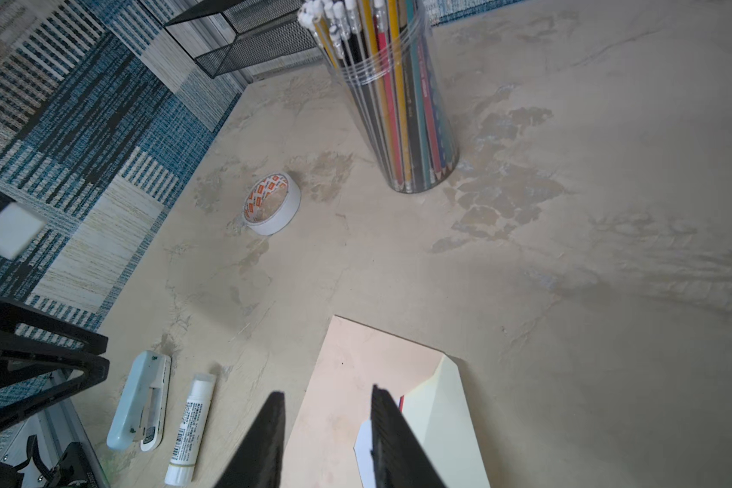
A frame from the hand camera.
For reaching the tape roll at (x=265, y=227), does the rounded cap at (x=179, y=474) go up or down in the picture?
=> up
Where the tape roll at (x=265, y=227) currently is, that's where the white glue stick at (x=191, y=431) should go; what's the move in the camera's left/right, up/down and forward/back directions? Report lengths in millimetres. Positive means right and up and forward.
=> [57, 205, 97]
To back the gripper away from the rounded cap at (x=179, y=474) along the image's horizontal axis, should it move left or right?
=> right
